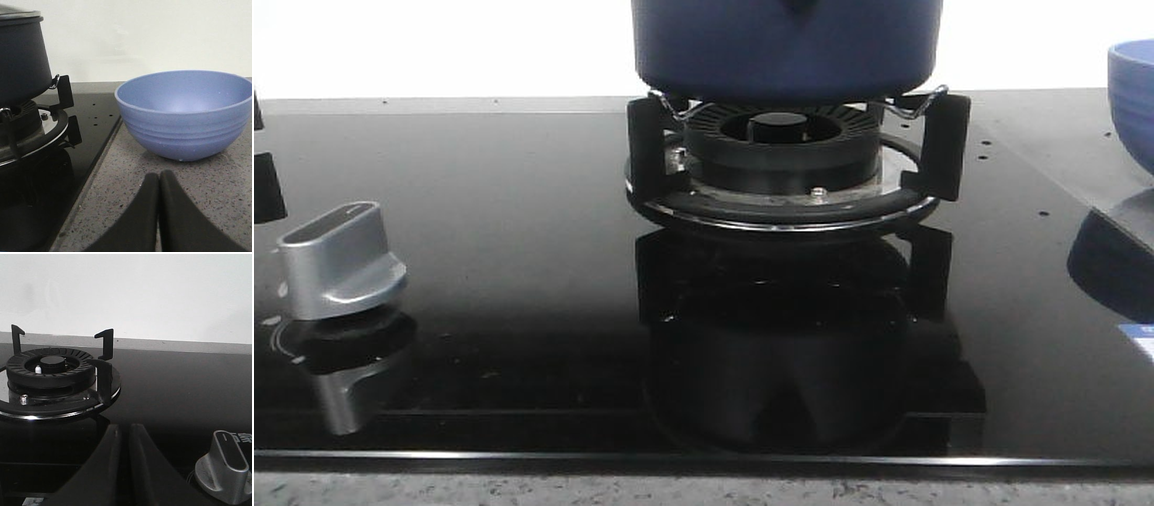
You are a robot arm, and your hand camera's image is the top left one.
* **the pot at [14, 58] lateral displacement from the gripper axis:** 148 millimeters left.
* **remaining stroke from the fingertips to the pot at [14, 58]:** 175 millimeters.
